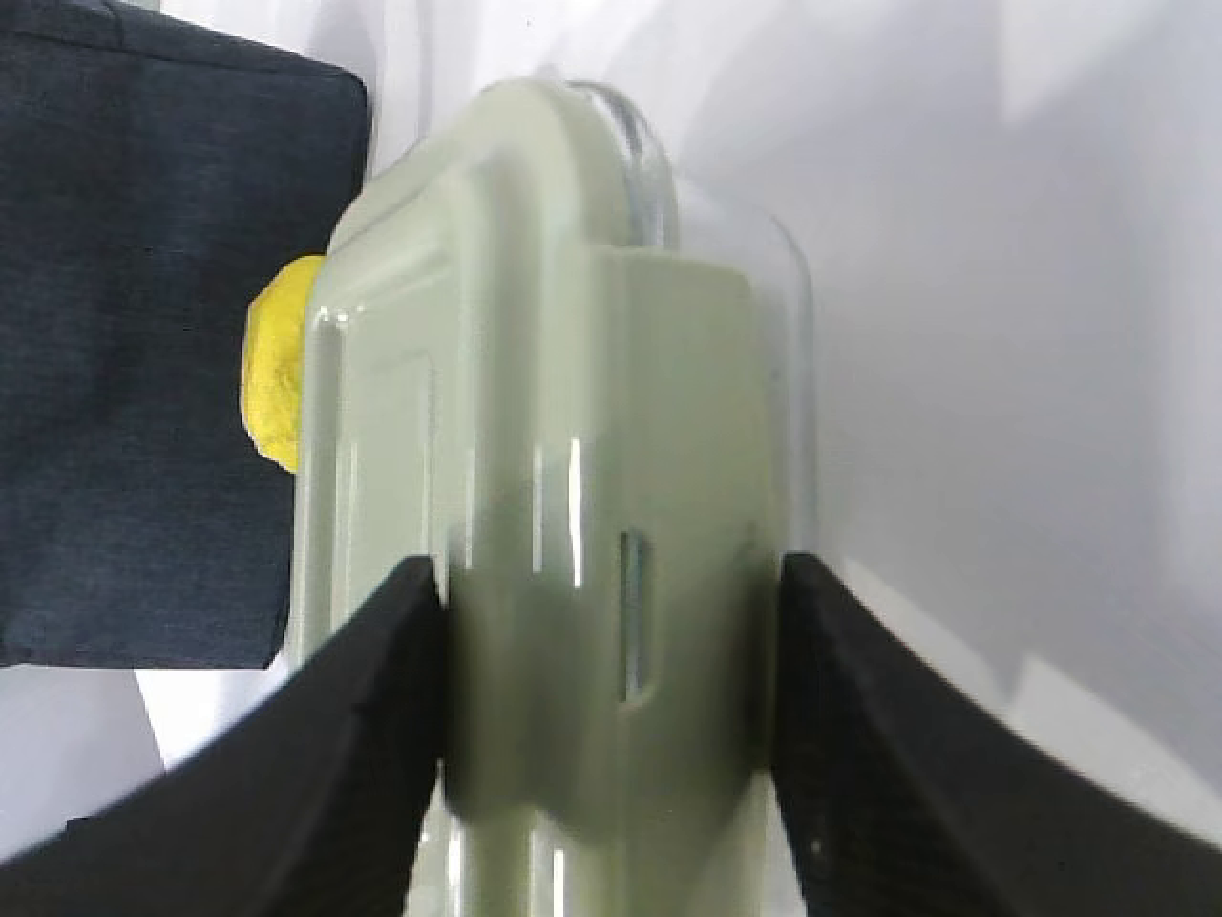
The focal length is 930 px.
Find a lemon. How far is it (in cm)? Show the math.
Pixel: (279, 365)
Endpoints: (265, 456), (288, 264)
Size in pixels = √((288 − 265)² + (456 − 264)²) = 193 px
True size ≈ 5.9 cm
Distance from the camera = focal length × true size / size in pixels = 930 × 5.9 / 193 = 28.4 cm
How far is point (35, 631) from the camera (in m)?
0.33
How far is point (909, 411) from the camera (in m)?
0.14
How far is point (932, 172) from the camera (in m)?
0.14
